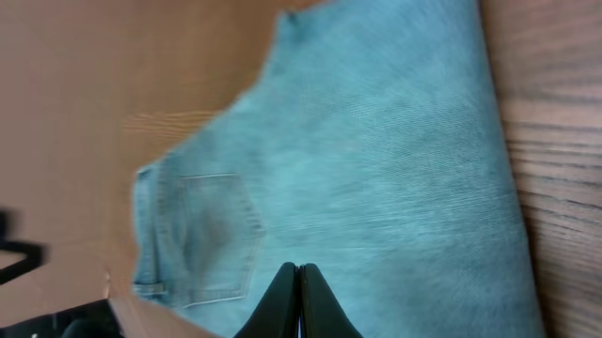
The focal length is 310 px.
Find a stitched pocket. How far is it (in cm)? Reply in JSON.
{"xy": [222, 231], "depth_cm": 30.0}
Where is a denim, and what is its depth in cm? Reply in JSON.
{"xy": [343, 175], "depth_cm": 17.1}
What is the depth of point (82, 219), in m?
0.694
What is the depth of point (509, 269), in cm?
11.6
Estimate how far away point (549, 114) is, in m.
0.131
